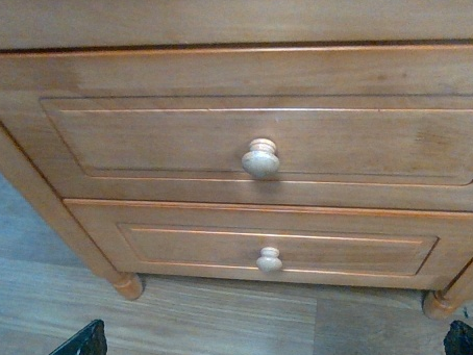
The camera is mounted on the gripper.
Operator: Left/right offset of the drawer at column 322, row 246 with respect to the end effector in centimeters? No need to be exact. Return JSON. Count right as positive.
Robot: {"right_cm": 7}
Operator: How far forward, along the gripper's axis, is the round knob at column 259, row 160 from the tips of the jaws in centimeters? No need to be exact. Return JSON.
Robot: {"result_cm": 18}
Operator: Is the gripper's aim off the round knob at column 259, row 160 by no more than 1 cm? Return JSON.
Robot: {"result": false}
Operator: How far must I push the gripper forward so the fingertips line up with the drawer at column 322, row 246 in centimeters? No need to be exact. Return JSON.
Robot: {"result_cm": 26}
